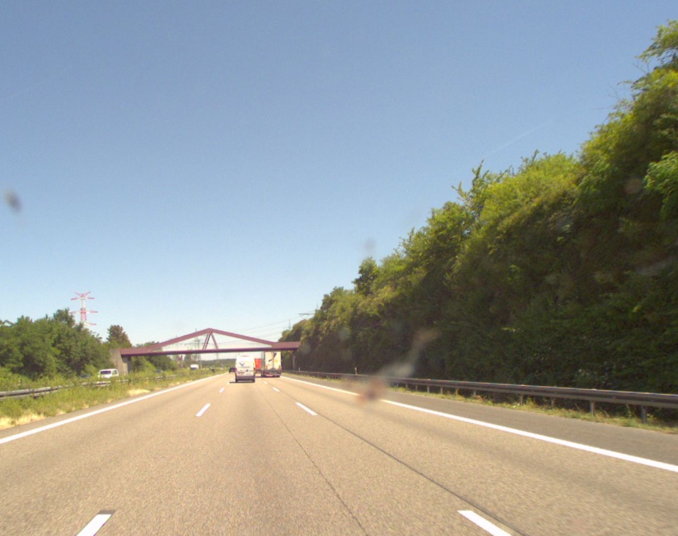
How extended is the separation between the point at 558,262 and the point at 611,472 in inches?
713

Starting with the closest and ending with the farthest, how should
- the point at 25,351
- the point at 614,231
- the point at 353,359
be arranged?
1. the point at 614,231
2. the point at 353,359
3. the point at 25,351

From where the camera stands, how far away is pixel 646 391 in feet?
56.7

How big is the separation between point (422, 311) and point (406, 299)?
5.26m

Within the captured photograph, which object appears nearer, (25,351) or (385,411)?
(385,411)

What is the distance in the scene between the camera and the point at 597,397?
52.9ft

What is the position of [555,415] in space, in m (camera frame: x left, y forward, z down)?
(-6.03, 16.79, 4.27)

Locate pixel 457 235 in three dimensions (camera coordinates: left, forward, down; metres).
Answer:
(-7.39, 39.82, -1.80)

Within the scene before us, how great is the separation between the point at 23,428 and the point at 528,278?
21881 millimetres

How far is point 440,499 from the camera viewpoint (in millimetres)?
6200

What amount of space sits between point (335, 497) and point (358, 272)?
198 feet

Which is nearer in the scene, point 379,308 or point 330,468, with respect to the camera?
point 330,468

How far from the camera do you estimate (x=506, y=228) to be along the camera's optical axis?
1211 inches

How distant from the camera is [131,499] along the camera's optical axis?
564 cm

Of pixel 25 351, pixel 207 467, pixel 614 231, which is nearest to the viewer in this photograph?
pixel 207 467

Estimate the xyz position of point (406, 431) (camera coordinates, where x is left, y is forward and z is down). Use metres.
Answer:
(-1.46, 12.73, 3.73)

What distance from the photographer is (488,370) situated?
94.2 feet

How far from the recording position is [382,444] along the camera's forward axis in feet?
34.3

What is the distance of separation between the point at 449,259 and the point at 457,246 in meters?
0.94

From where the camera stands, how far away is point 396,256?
51.9m

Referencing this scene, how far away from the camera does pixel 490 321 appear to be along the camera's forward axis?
30.7 metres

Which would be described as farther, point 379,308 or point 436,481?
point 379,308

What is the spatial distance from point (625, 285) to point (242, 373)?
3847 cm
